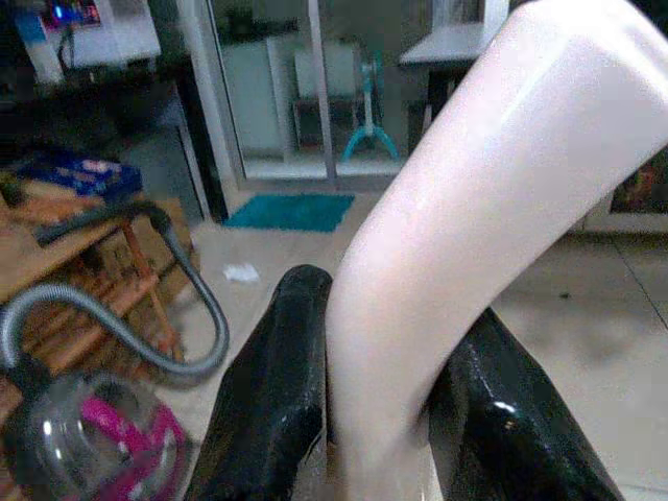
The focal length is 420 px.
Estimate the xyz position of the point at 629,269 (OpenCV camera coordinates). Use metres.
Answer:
(0.767, 0.060, 1.075)

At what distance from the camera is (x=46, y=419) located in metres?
0.639

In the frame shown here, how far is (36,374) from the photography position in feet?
2.162

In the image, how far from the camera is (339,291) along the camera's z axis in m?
0.068

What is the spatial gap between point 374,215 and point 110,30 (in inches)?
51.01

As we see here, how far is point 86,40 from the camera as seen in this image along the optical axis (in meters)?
1.107

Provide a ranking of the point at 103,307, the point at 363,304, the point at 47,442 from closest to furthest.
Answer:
the point at 363,304, the point at 47,442, the point at 103,307

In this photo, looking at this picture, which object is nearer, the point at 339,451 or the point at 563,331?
the point at 339,451

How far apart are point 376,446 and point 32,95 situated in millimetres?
1113

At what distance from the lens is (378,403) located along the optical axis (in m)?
0.068

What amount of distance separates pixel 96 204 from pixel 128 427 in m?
0.447

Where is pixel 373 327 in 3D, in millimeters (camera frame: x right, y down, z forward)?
(6, 12, 64)

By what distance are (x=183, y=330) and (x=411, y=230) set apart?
3.823 feet

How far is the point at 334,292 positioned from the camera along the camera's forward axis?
2.75 inches

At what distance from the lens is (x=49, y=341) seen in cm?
81.0

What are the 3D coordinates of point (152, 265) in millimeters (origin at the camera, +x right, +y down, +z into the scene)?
(-493, 53, 1154)

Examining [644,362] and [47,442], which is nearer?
[47,442]

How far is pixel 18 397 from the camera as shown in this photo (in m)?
0.705

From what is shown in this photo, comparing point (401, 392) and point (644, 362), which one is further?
point (644, 362)

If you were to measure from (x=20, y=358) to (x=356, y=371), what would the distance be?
0.768 metres

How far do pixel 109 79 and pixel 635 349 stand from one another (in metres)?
1.374

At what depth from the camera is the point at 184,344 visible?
1078 mm

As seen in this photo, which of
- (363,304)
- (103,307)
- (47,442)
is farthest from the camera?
(103,307)
